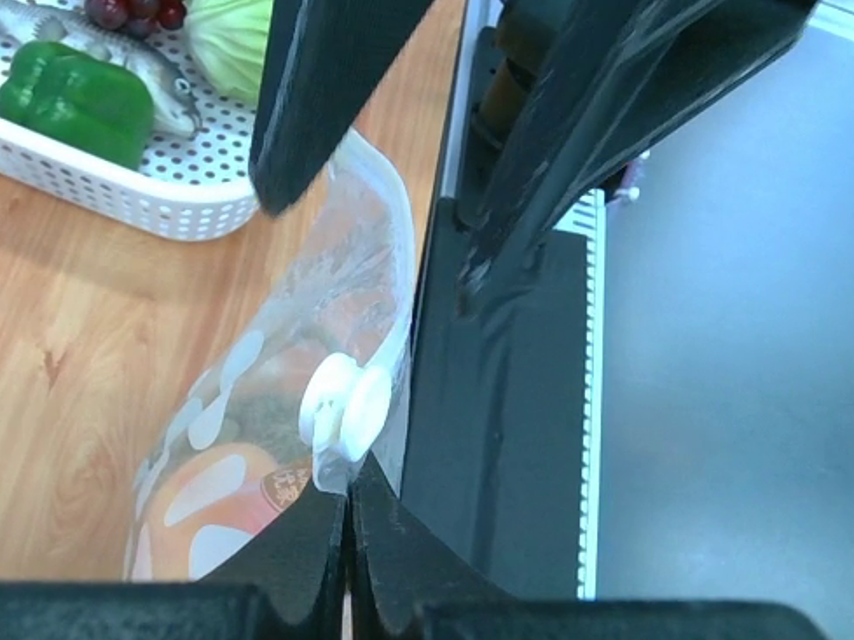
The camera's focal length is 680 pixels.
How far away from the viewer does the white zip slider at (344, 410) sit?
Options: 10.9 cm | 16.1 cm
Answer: 10.9 cm
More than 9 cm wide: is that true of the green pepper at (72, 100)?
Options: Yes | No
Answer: No
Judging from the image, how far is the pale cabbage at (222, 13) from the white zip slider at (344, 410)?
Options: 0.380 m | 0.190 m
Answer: 0.380 m
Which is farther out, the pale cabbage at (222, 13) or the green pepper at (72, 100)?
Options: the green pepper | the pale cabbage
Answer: the pale cabbage
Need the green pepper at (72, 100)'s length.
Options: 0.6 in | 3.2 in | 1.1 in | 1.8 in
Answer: 3.2 in
